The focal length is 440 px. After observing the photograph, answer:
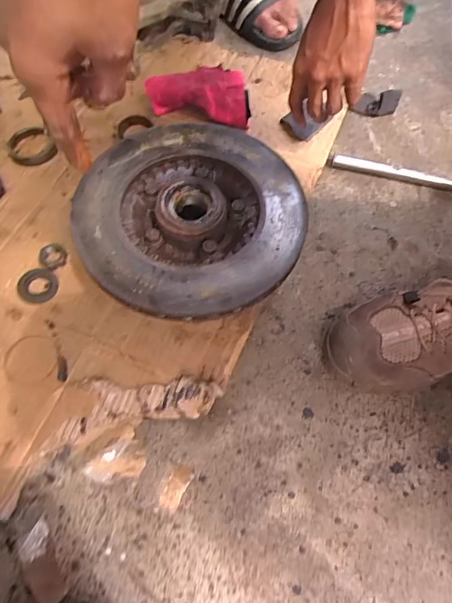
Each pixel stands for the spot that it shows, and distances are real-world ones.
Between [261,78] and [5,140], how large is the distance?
384 millimetres

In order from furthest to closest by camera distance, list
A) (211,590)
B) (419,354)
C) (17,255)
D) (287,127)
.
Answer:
(287,127), (17,255), (419,354), (211,590)

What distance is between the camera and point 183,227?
45.1cm

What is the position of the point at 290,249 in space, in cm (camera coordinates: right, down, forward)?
(6.6, -5.3, 44.9)

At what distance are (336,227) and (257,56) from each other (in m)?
0.328

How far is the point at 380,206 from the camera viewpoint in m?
0.590

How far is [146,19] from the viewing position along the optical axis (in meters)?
0.658

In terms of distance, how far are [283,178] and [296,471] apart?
1.022 ft

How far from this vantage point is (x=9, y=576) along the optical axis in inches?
15.39

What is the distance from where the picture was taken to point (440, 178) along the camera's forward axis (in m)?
0.600

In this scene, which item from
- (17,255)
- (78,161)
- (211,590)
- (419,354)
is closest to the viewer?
(78,161)

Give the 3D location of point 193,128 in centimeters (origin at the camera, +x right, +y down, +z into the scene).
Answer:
(-3.8, -20.4, 52.0)

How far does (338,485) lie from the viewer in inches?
16.99

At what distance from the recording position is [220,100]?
0.595m

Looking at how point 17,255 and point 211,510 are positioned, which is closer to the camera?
point 211,510

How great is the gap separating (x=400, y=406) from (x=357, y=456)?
0.074 meters

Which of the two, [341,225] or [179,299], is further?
[341,225]

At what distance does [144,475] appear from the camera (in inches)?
16.99

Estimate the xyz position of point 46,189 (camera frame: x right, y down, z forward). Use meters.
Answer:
(-0.232, -0.145, 0.569)

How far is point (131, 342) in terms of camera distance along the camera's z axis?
1.589ft

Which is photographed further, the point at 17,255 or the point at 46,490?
the point at 17,255

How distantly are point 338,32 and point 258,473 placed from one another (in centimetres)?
46.0

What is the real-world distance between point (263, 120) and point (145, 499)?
515 mm
